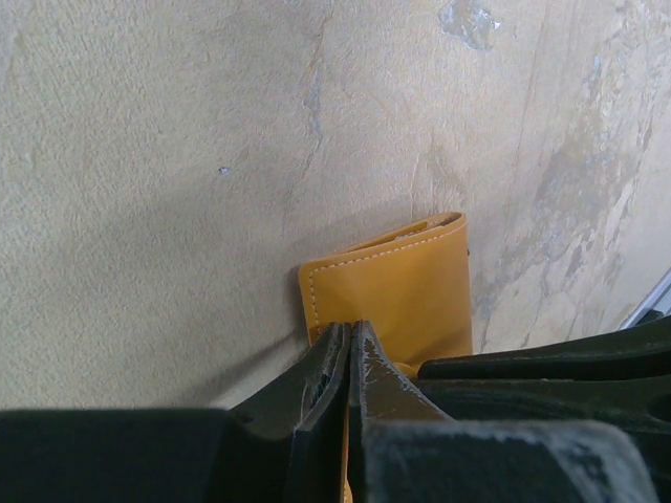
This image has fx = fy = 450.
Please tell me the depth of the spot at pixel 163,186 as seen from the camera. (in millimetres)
124 mm
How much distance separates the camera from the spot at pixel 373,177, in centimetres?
16.4 cm
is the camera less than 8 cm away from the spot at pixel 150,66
no
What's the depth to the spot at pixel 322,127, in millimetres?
148 mm
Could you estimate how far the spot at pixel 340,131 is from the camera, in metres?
0.152 m
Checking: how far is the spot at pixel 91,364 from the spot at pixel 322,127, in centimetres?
9.5 cm
